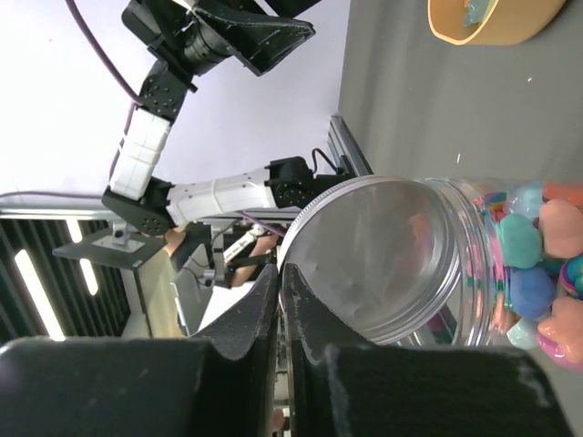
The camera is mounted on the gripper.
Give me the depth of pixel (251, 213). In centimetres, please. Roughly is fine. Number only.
96
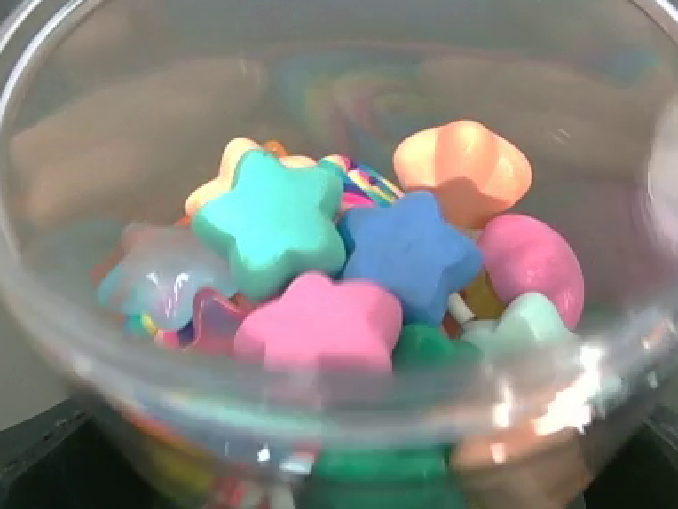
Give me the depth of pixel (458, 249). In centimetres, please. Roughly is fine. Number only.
10
